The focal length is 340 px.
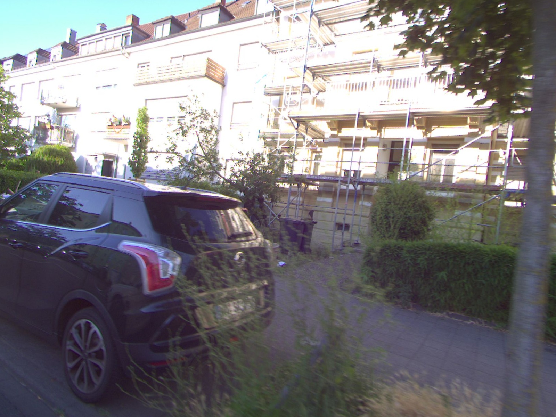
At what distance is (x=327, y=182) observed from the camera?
1284cm

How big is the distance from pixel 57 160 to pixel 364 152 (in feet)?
69.7

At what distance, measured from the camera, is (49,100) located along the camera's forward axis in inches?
1047

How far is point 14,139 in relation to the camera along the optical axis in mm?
26749

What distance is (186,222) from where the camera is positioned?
2706mm

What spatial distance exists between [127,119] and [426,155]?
19.4 m

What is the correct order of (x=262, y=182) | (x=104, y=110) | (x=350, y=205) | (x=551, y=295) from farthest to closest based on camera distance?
(x=104, y=110), (x=350, y=205), (x=262, y=182), (x=551, y=295)

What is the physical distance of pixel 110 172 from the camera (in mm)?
24593

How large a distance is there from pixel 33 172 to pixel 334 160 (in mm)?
16770

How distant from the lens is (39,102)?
3037 cm

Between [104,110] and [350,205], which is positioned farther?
[104,110]

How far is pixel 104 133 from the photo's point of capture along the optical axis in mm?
24814

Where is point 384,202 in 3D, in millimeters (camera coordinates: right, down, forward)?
(2453, -129, 7814)

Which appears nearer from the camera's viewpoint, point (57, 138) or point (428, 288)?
point (428, 288)

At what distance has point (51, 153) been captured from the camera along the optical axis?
23775 mm

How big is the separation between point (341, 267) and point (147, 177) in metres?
14.5

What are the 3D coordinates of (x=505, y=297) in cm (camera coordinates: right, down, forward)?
(353, 132, 521)

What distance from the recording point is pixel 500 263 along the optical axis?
5262 mm

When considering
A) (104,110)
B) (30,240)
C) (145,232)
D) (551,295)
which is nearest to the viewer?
(551,295)

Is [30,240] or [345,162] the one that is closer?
[30,240]

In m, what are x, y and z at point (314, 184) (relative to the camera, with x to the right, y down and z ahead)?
(1.57, -0.96, 14.54)

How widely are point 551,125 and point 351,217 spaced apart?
35.9 feet

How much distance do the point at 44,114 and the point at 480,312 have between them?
114 feet
